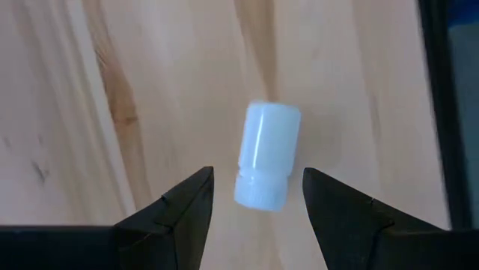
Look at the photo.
Determine the displacement, expressed in the gripper frame, that brings the fingertips to the white bottle located at (266, 156). Measure in mm.
-> 3 millimetres to the right / 4 millimetres up / 17 millimetres forward.
